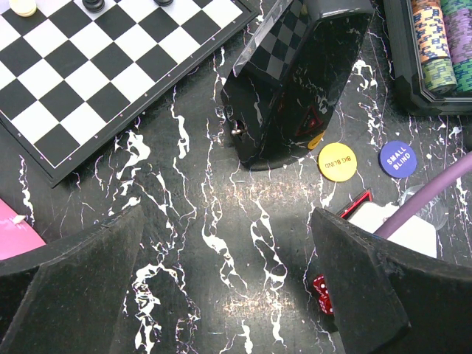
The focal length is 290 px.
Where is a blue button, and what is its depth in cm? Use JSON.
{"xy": [397, 158], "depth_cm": 35.6}
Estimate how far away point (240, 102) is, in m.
0.295
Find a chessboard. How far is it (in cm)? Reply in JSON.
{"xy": [110, 66], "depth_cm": 32.6}
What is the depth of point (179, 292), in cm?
31.0
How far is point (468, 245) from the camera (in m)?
0.347
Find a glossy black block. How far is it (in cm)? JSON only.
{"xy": [295, 81], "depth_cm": 20.0}
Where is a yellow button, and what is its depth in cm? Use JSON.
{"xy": [338, 161], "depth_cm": 34.9}
